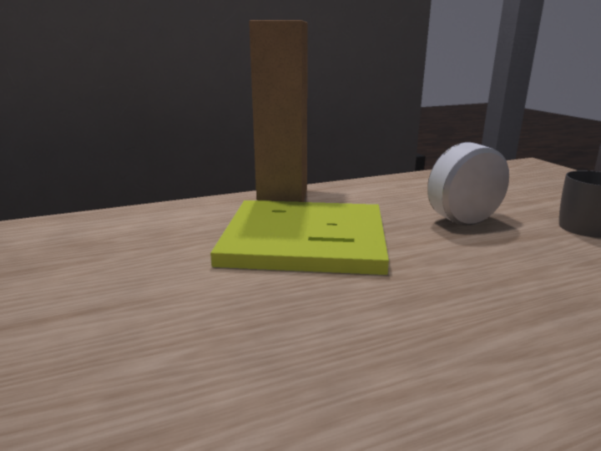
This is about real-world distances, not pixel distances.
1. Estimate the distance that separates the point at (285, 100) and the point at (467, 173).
204 mm
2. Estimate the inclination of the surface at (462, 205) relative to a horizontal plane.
90 degrees
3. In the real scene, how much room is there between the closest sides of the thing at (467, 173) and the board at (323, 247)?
53 mm
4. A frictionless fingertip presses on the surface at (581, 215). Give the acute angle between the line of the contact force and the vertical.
85 degrees
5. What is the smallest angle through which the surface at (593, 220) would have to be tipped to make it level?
84 degrees
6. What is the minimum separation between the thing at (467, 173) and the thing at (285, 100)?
139 mm
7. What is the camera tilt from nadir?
68 degrees
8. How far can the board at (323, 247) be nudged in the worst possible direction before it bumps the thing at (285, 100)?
7 mm
